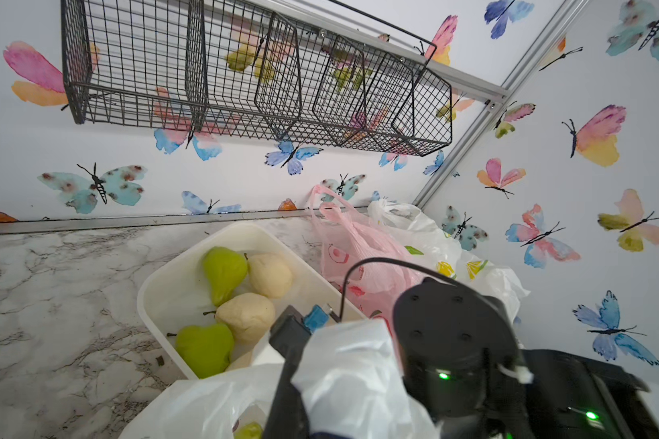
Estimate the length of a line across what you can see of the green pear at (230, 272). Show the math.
Actual size ~ 6.6 cm
Edge pixels: (207, 279), (247, 268)
Apparent size = sqrt((247 - 207)**2 + (279 - 268)**2) = 41 px
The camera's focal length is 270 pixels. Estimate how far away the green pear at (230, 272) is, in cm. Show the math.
Distance from the camera = focal length * actual size / apparent size = 270 * 6.6 / 41 = 43.5 cm
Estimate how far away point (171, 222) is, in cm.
55.6
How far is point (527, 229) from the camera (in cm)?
72.0
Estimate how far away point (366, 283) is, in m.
0.45
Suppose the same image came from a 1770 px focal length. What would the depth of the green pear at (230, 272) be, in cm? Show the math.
Distance from the camera = focal length * actual size / apparent size = 1770 * 6.6 / 41 = 284.9 cm
